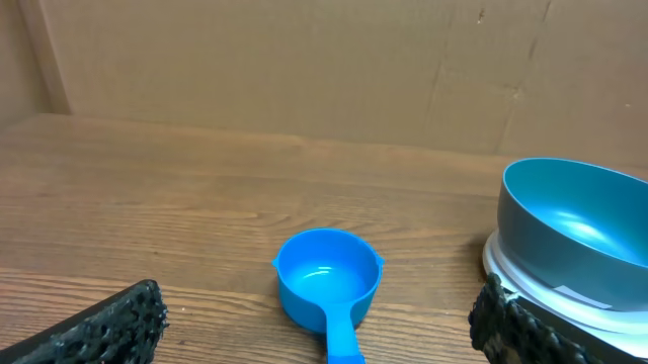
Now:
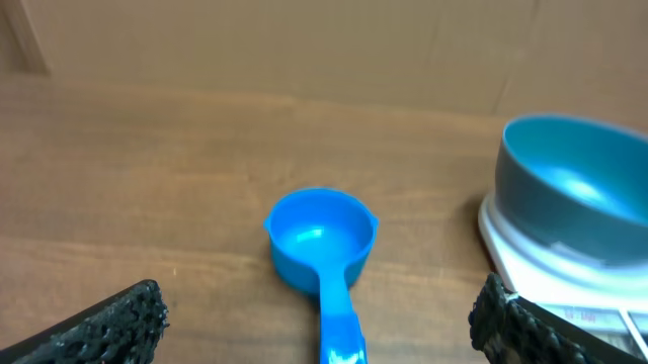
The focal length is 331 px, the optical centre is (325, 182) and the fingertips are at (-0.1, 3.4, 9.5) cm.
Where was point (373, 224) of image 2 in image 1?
[378, 264]
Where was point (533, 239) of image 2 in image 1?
[537, 280]
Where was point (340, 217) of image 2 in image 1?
[347, 257]
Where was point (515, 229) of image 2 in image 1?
[519, 269]
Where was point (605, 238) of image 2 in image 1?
[607, 280]
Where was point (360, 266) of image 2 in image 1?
[366, 306]
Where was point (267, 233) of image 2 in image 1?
[275, 272]
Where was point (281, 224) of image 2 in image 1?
[289, 263]
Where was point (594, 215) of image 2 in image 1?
[594, 256]
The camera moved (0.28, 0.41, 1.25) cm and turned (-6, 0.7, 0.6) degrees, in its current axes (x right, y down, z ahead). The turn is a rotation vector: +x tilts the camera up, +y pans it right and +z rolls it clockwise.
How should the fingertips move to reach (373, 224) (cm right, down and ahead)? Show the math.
Same point in image 1: (378, 264)
Lens distortion: small
Without the rotation = (378, 264) rotated by (6, -0.7, -0.6) degrees = (374, 227)
Disparity in y = 227 - 224 = 3 px, too small to triangulate
Depth by eye ≈ 26.7 cm
Right of the camera = (x - centre x) * depth / focal length = (373 - 325) * 26.7 / 331 = 3.9 cm
Down from the camera = (y - centre y) * depth / focal length = (224 - 182) * 26.7 / 331 = 3.4 cm
From the fingertips = (right, down, depth) - fingertips = (3.9, 3.4, 26.7) - (-0.1, 3.4, 9.5) = (4.0, 0.0, 17.2) cm
Would closing now pinch that exact spot? no
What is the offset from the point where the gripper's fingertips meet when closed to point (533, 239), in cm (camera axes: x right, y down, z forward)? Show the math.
Same point in image 1: (537, 280)
Lens distortion: small
Without the rotation = (537, 280) rotated by (6, -0.7, -0.6) degrees = (527, 241)
Disparity in x = 527 - 533 = -6 px, too small to triangulate
Depth by eye ≈ 27.8 cm
Right of the camera ≈ 17.7 cm
Down from the camera ≈ 4.8 cm
From the fingertips = (right, down, depth) - fingertips = (17.7, 4.8, 27.8) - (-0.1, 3.4, 9.5) = (17.8, 1.4, 18.3) cm
Would closing now pinch that exact spot? no
